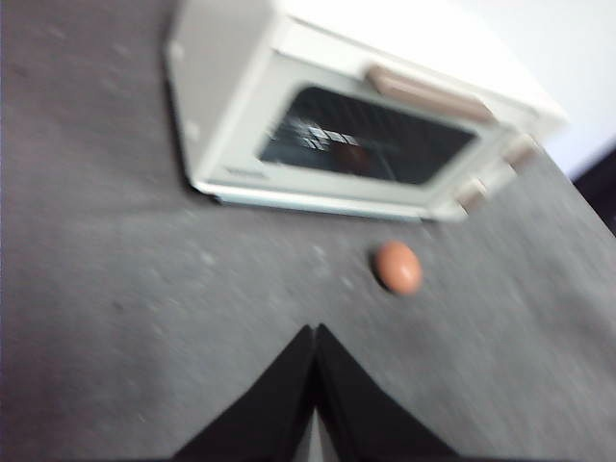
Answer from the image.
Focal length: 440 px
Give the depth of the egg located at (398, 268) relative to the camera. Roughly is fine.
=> 18 inches.
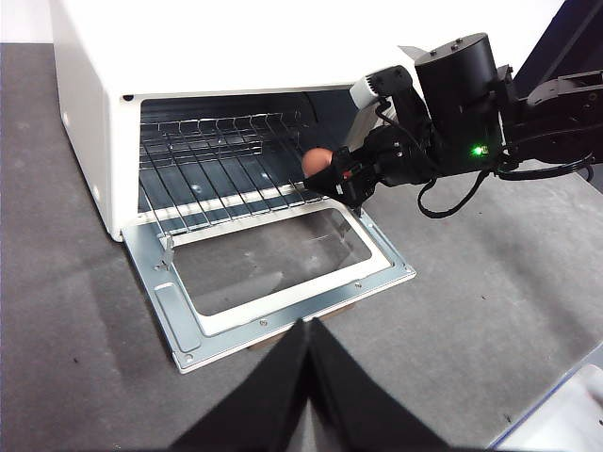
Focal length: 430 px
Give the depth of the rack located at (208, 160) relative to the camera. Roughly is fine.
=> 22 inches.
